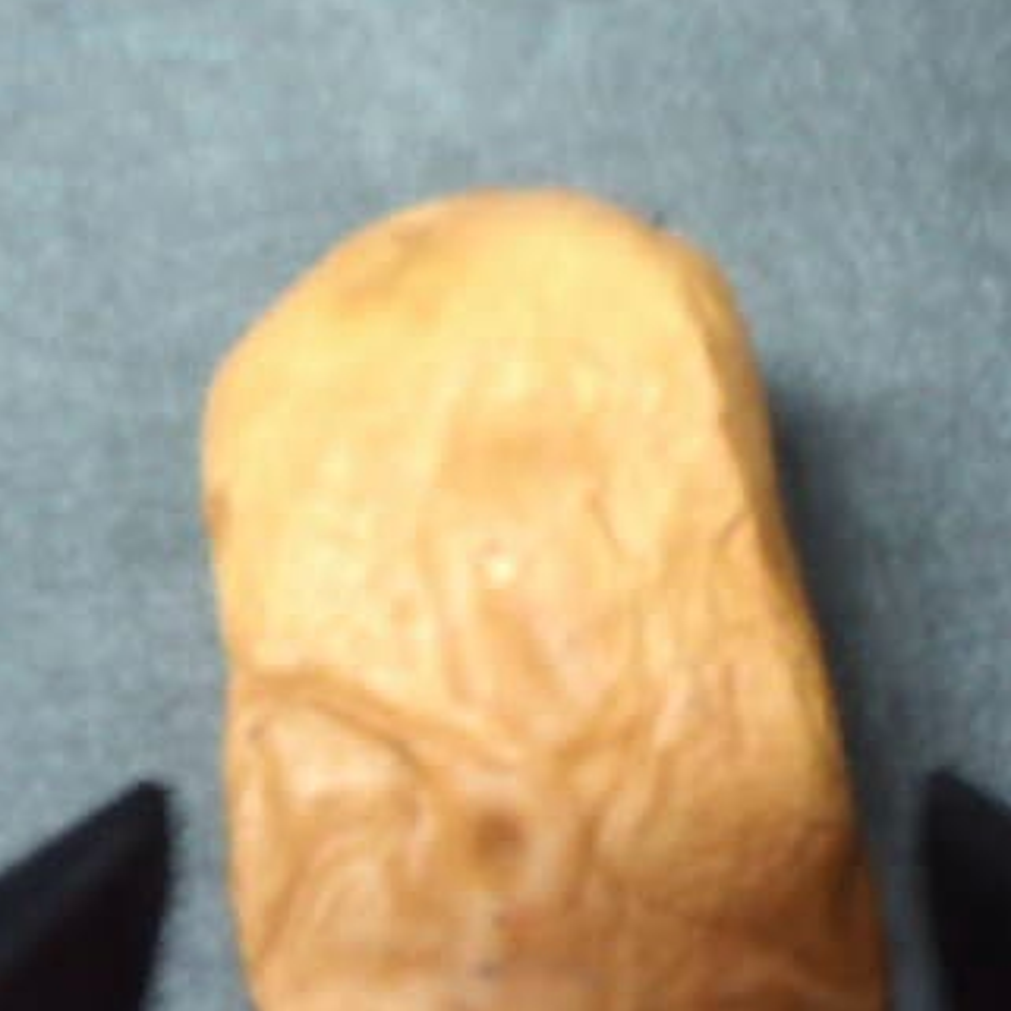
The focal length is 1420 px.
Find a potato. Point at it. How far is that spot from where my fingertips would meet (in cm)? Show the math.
Where the fingertips would meet: pixel (553, 824), depth ≈ 12.3 cm
Potato: pixel (555, 896), depth ≈ 8.9 cm
Forward = object depth - fingertip depth = 8.9 - 12.3 = -3.4 cm
Right of the fingertips ≈ 0.0 cm
Down from the fingertips ≈ -0.4 cm
Distance = √(forward² + right² + down²) = √((-3.4)² + 0.0² + (-0.4)²) = 3.4 cm
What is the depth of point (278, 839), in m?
0.094
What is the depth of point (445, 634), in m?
0.094
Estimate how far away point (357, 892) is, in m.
0.092
